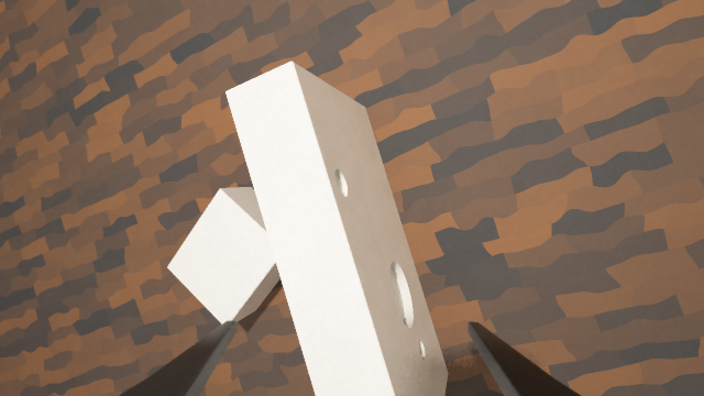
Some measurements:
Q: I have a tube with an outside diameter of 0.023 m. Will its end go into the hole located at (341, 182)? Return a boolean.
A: false
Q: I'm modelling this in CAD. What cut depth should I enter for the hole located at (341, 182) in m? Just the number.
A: 0.003
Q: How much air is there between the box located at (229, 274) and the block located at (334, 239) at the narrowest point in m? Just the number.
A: 0.039
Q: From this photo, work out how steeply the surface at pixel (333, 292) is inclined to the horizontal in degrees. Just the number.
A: 0
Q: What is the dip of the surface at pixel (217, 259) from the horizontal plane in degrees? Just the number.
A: 0
